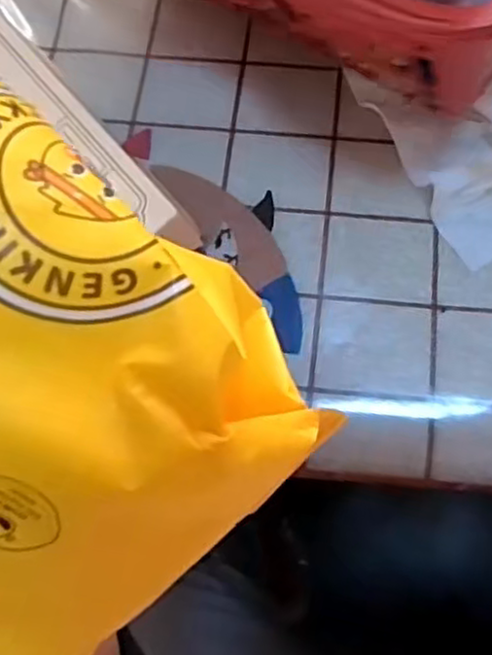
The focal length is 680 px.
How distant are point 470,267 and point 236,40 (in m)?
0.168

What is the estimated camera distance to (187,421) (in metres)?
0.094

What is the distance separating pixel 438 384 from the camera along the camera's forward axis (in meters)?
0.292

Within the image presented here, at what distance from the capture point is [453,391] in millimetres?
290

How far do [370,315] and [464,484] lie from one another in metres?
0.079

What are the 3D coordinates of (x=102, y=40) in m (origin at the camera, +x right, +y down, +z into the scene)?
(-0.076, -0.152, 0.345)

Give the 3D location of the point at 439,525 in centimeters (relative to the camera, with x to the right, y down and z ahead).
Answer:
(20.9, 20.3, 77.0)

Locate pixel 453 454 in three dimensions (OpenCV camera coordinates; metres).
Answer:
(0.086, 0.050, 0.289)

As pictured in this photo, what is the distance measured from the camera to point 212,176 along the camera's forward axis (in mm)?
323

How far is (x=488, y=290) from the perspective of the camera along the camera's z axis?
29.6 centimetres

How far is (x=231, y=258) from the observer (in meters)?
0.315

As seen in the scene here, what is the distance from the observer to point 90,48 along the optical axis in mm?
348

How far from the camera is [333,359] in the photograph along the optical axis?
30.0 cm

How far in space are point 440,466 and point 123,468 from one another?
0.732ft

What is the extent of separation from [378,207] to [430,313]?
0.180 feet

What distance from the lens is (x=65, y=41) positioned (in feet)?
1.145

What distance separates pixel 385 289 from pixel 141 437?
0.742ft
